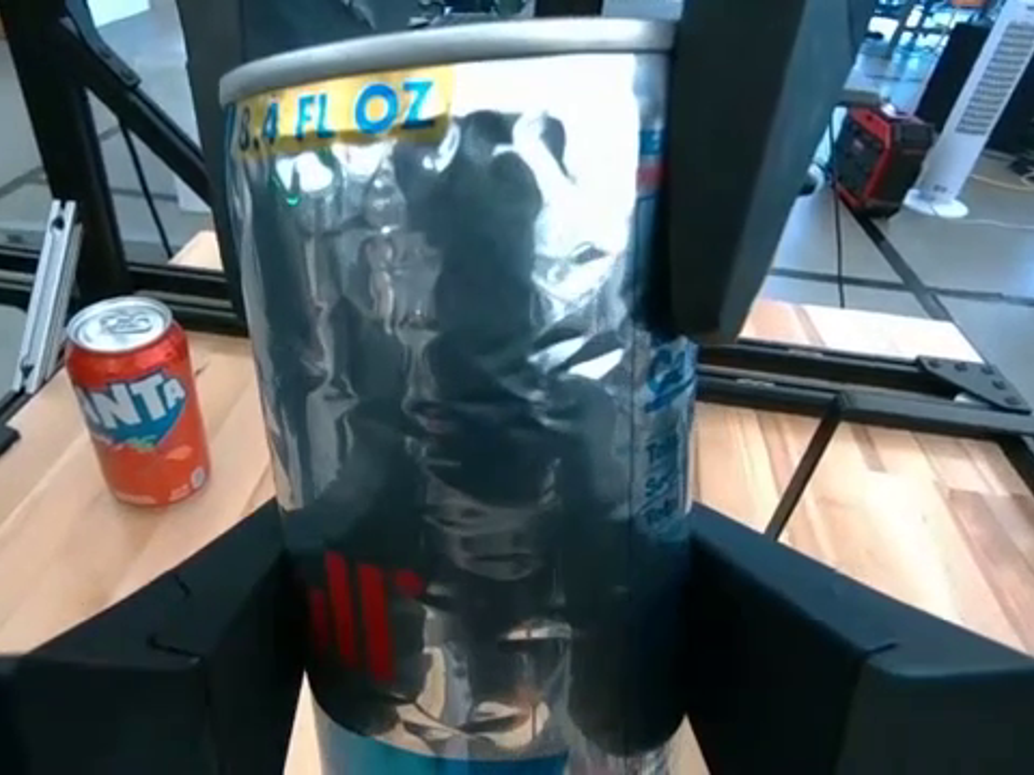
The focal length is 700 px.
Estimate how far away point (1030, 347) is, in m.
2.268
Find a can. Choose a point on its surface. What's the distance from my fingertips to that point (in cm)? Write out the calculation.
Where the fingertips would meet: pixel (491, 510), depth ≈ 10.9 cm
Can: pixel (128, 341), depth ≈ 37.6 cm
Ahead = object depth − fingertip depth = 37.6 − 10.9 = 26.7 cm
Right of the fingertips ≈ -17.0 cm
Down from the fingertips ≈ -4.6 cm
Distance = √(ahead² + right² + down²) = √(26.7² + (-17.0)² + (-4.6)²) = 32.0 cm
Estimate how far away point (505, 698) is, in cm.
7.4
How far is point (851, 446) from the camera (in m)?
0.517
